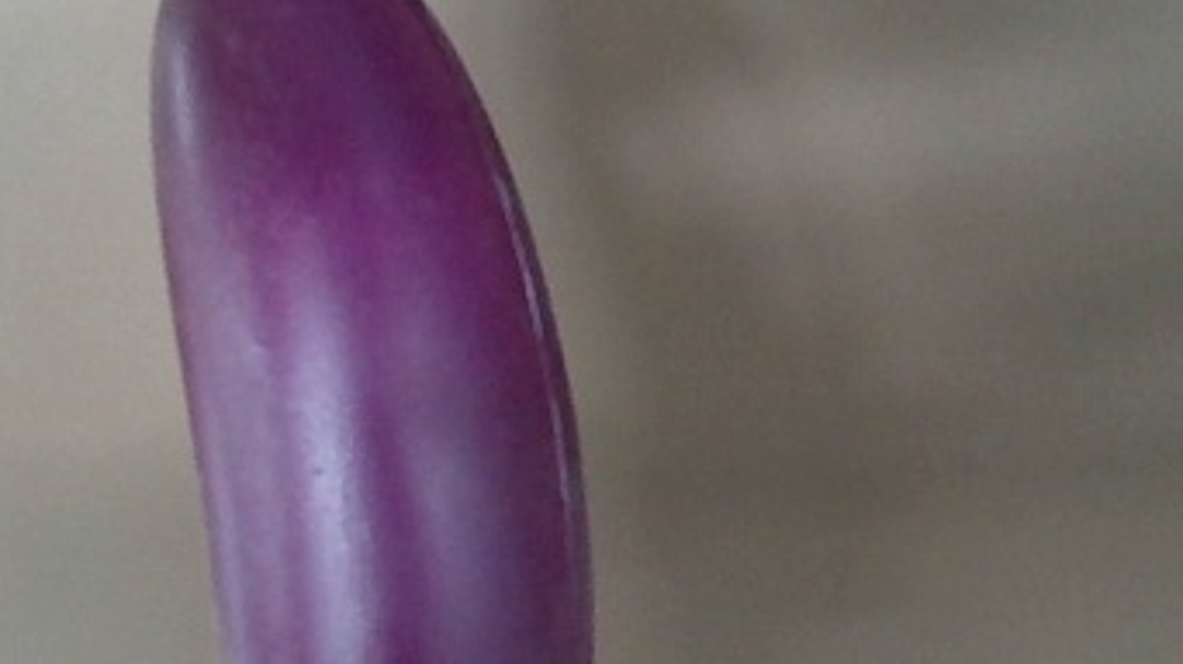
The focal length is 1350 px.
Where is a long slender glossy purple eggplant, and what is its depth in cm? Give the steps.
Location: (361, 312)
Edge pixels: (209, 530), (578, 500)
Apparent size = √((578 - 209)² + (530 - 500)²) = 370 px
Real size ≈ 3.6 cm
Distance = focal length × real size / apparent size = 1350 × 3.6 / 370 = 13.1 cm
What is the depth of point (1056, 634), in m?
0.246
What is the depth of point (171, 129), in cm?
12.8
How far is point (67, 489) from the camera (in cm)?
28.8
